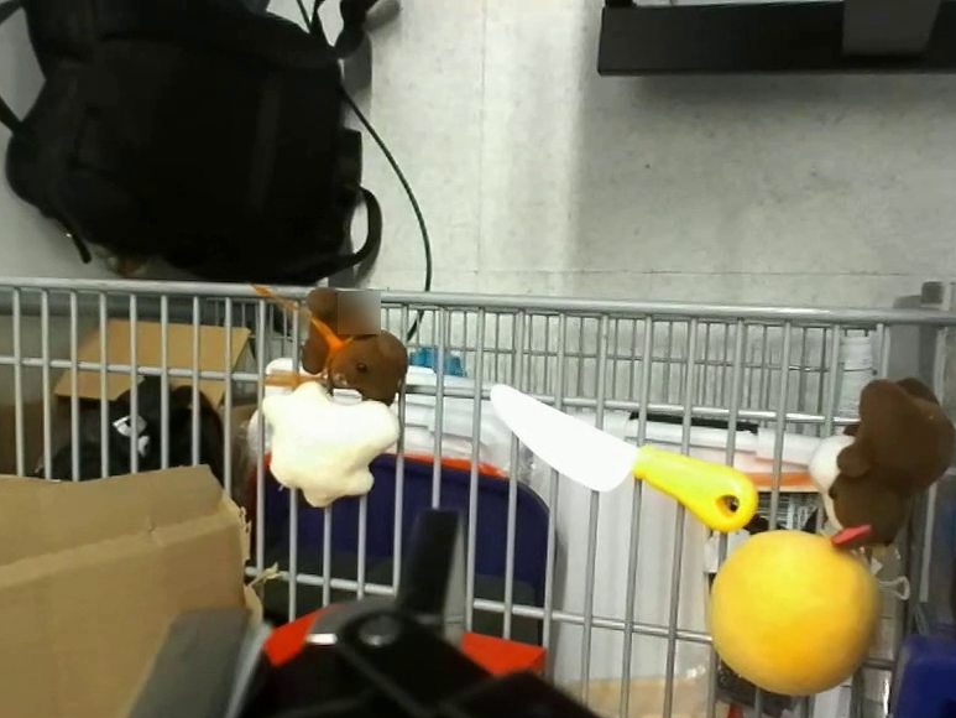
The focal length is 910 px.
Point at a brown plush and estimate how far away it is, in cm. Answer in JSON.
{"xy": [896, 459], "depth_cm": 34.1}
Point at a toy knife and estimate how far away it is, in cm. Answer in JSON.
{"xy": [583, 449], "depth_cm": 41.5}
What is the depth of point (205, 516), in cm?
46.5
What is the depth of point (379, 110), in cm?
119.6
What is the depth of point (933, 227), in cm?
103.0
